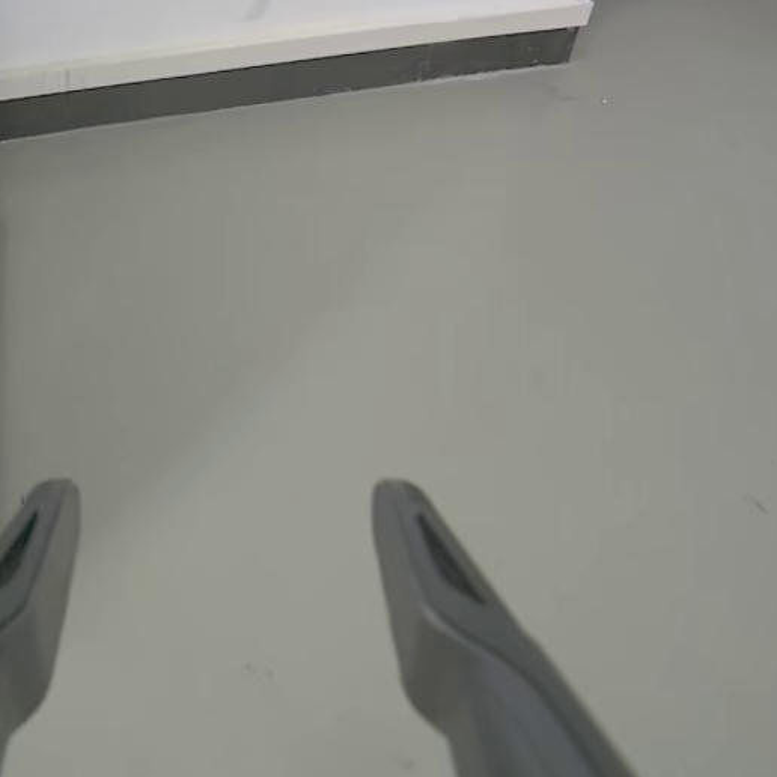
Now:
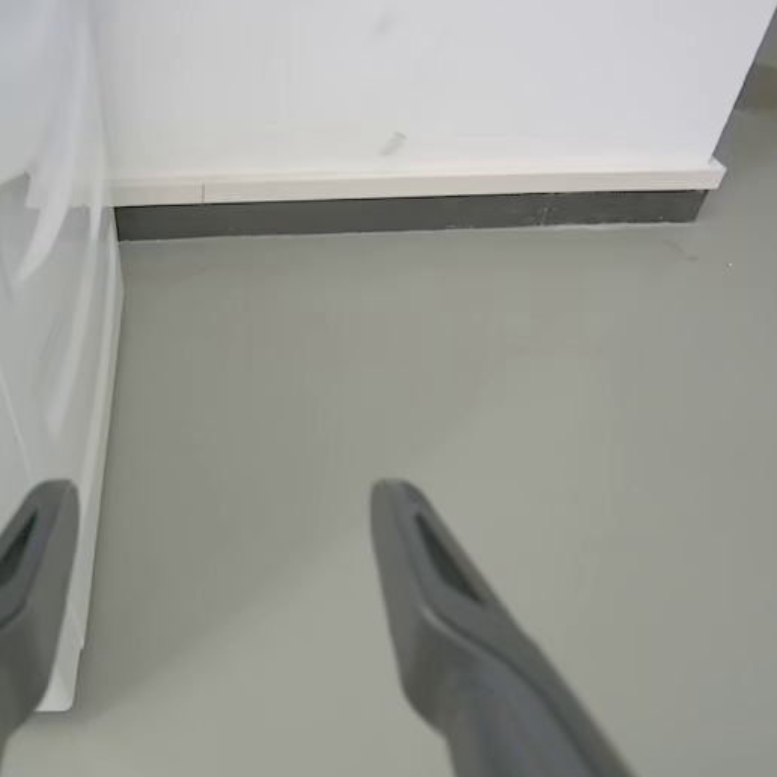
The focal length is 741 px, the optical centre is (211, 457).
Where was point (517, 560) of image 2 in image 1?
[410, 410]
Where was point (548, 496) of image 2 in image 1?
[437, 346]
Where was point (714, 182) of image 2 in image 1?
[583, 18]
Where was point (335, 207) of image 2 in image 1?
[207, 81]
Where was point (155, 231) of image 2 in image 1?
[23, 127]
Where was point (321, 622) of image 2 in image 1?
[225, 493]
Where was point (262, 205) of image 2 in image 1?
[132, 87]
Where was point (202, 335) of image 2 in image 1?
[83, 229]
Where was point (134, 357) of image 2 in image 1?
[15, 260]
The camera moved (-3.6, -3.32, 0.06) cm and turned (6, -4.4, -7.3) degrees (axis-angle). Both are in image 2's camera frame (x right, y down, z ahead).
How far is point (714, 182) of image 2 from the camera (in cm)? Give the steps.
In image 1: (583, 18)
Lens distortion: too large to triangulate
Estimated depth ≈ 82.3 cm
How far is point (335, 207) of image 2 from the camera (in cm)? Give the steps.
In image 1: (207, 81)
Lens distortion: small
Without the rotation = (207, 81) rotated by (-6, 4.4, 7.3) degrees = (304, 178)
Disparity in x = 304 − 335 = -31 px
Pixels from centre = 304 − 211 = 93 px
Depth = (focal length × move right − pixels from centre × move ahead) / disparity = (741 × (-3.6) − 93 × 0.06) / (-31) = (-2667.6 − 5.58) / (-31) = -2673.18 / (-31) = 86.2 cm
